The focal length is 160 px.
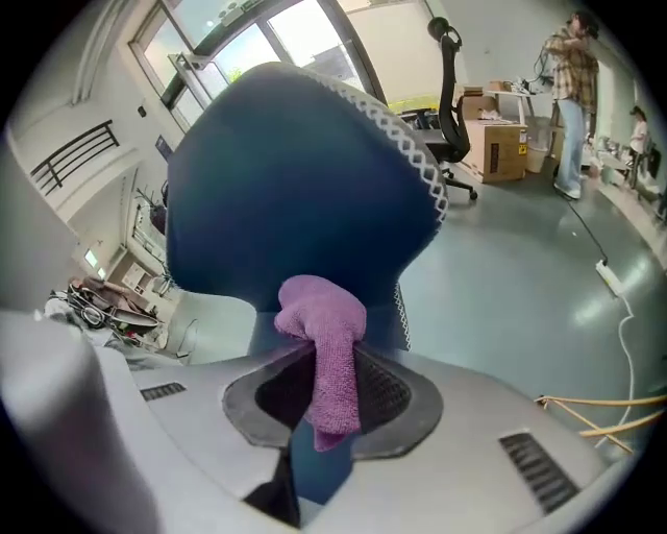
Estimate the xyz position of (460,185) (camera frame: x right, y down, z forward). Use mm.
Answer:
(876, -558, 864)

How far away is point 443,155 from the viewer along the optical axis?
2.289 ft

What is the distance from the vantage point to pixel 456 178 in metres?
1.07

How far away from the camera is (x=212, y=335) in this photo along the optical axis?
1.14 m

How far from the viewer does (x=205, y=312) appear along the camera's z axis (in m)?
1.43

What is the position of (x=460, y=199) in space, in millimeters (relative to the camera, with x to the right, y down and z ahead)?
(868, -451, 882)

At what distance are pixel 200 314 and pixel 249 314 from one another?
0.98 metres

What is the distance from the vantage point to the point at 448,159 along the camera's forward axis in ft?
2.33

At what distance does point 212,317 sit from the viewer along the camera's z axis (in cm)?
131.2

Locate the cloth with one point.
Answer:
(326,324)

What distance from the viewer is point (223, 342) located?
102.5 centimetres

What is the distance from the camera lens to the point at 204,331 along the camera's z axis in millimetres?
1228
